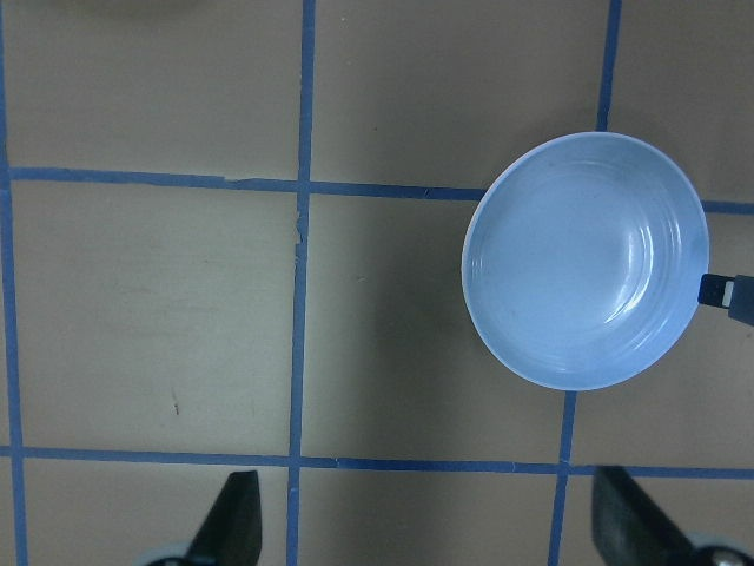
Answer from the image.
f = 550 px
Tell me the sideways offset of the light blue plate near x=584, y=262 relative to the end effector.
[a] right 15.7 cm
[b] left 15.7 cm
a
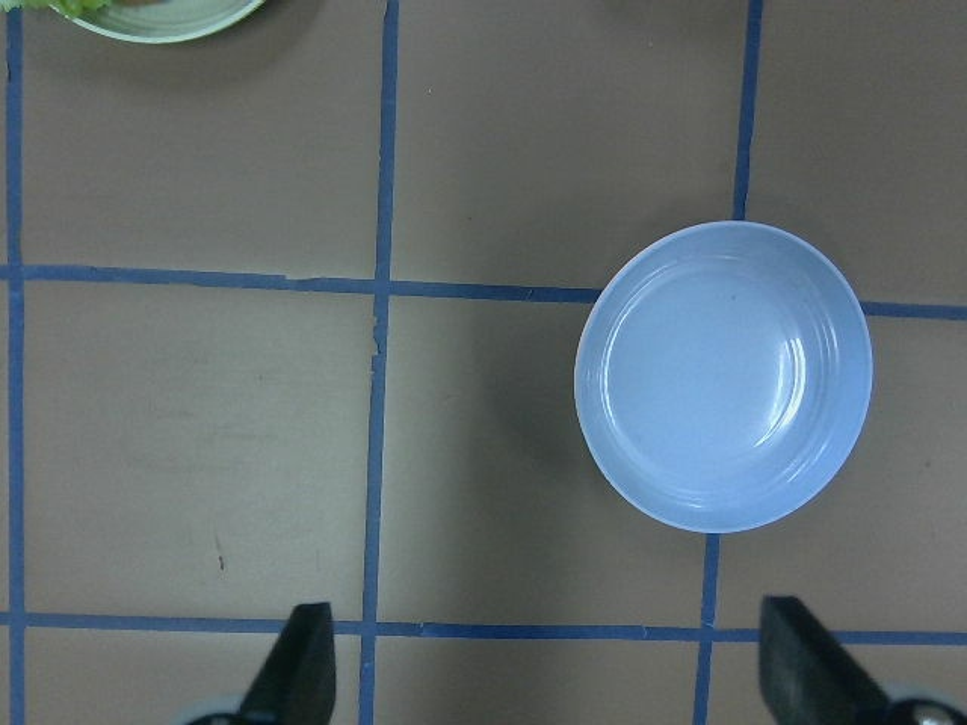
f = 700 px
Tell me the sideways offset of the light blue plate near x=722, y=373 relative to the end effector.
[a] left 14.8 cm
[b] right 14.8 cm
b
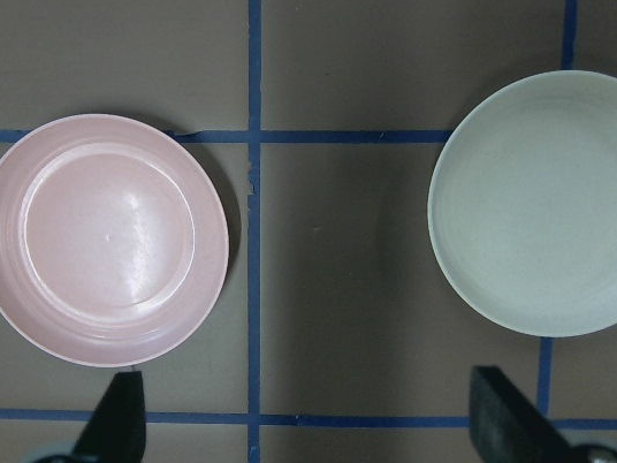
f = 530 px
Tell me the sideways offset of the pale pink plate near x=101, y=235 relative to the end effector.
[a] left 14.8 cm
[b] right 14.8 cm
a
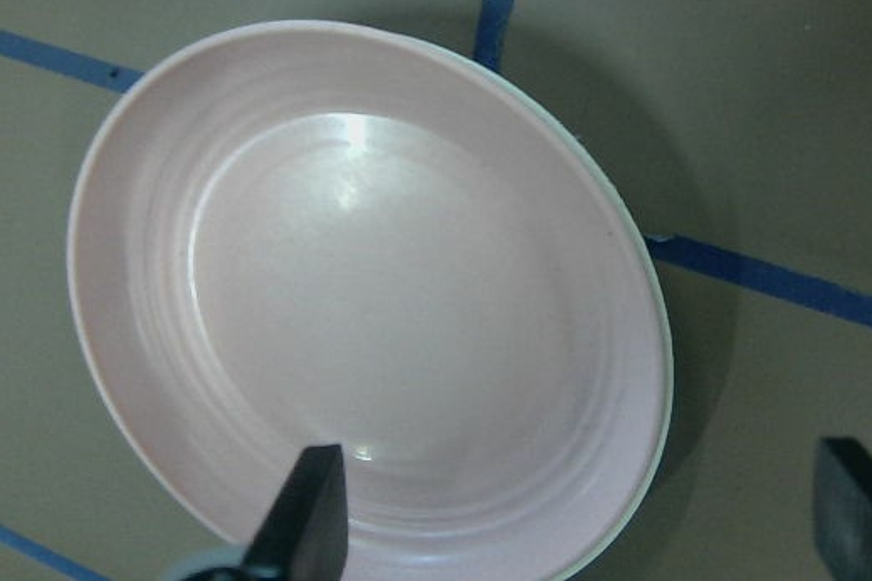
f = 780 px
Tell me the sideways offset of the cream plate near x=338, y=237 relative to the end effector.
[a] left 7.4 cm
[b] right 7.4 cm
a
